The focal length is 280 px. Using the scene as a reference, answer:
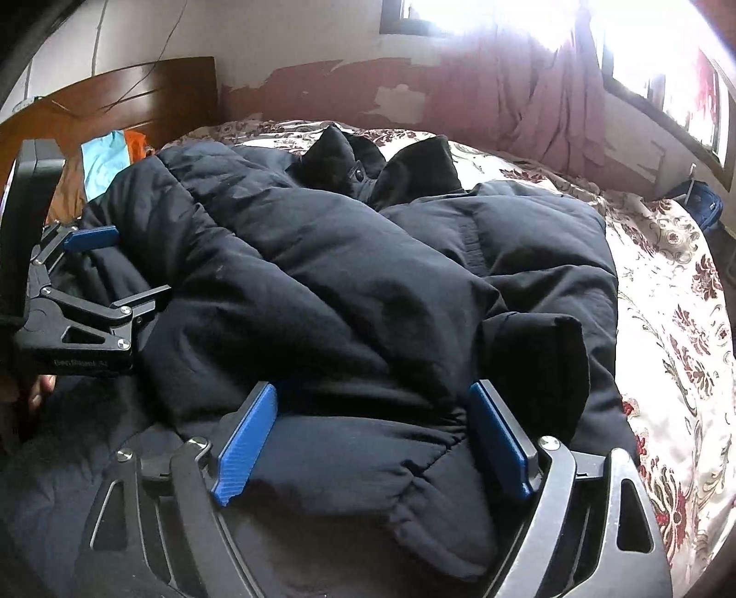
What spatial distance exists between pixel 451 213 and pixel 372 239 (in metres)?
0.083

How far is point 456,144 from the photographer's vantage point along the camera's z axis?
66.0cm

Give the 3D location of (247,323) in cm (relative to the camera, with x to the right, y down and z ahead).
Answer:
(-5.1, 0.6, 11.0)

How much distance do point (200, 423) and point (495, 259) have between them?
0.554ft

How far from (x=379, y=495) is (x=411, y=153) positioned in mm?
320

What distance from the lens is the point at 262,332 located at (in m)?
0.109

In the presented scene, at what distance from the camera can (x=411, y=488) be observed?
7.6 centimetres

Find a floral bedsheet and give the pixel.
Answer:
(667, 322)

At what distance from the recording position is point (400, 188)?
28.5 cm

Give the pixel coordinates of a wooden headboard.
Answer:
(138, 92)

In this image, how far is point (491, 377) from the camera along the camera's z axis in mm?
110

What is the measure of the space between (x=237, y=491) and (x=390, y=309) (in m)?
0.085

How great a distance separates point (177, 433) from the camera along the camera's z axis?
0.095 meters

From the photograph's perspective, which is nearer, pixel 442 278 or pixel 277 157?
pixel 442 278

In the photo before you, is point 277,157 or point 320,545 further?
point 277,157

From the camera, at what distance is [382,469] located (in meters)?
0.079

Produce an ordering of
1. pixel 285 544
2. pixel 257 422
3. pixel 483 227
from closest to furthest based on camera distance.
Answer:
1. pixel 285 544
2. pixel 257 422
3. pixel 483 227

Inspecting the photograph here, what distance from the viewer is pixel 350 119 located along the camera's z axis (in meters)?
0.960

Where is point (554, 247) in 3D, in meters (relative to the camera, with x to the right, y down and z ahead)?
(0.102, -0.034, 0.129)

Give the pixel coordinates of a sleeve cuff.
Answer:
[534,364]
